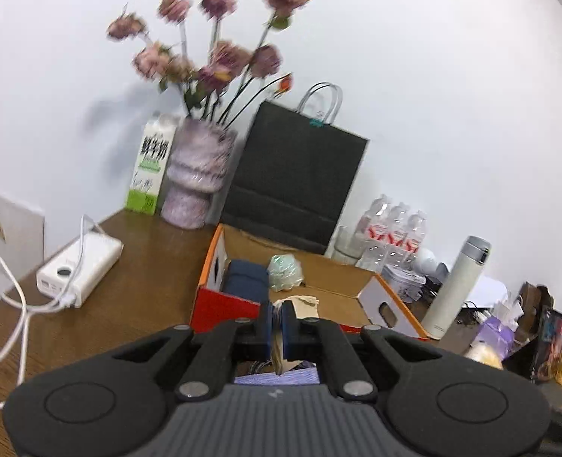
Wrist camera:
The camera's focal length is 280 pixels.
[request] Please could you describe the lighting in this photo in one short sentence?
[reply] The scene is brightly and fairly evenly lit, with a pale white background.
[request] What depth does the camera see the red cardboard box near [223, 306] at in centimeters? Leave out the unit.
[reply] 28.6
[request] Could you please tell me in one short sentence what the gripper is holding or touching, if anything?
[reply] A small, pale beige piece appears at the gripper's tips, but it isn't clear whether it is being held.
[request] What depth does the camera see the pale green ball near [285, 272] at in centimeters? Leave out the unit.
[reply] 45.8
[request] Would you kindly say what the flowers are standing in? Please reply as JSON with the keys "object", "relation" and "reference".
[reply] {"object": "flowers", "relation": "in", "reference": "marbled vase"}
[request] Is point [100, 177] further back in the scene than the spot near [80, 272]? True or false?
[reply] True
